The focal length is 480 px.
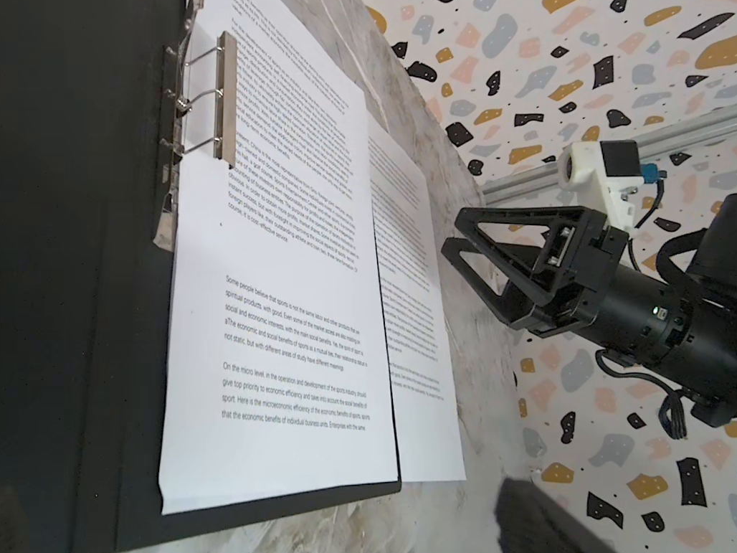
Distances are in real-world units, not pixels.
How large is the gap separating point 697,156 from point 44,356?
0.93 metres

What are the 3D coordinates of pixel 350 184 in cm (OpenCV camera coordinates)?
(-1.7, -6.7, 37.7)

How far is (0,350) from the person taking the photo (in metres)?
0.12

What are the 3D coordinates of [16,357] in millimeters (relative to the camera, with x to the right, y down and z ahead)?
(-102, 23, 122)

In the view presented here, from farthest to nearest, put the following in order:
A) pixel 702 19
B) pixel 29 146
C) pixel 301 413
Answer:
pixel 702 19 → pixel 301 413 → pixel 29 146

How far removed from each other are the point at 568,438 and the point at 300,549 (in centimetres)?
63.1

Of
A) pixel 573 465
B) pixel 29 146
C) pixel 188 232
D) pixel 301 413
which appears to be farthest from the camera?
pixel 573 465

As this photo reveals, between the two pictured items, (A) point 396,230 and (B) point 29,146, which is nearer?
(B) point 29,146

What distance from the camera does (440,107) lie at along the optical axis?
729 millimetres

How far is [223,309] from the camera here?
0.703 ft

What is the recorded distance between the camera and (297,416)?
9.99 inches

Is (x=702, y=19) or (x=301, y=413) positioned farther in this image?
(x=702, y=19)

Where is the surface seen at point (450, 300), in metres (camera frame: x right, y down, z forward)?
(0.082, 0.023, 0.561)

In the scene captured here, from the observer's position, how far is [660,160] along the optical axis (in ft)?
2.79

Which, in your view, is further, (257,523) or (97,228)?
(257,523)

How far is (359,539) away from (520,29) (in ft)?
1.89

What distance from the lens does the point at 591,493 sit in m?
0.76

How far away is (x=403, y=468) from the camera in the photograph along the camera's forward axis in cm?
36.1

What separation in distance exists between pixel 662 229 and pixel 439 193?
0.39m

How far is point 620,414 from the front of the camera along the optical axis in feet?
2.54

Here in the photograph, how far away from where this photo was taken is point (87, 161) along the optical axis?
15.5cm

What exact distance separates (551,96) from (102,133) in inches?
27.68

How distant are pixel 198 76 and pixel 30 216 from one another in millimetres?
125
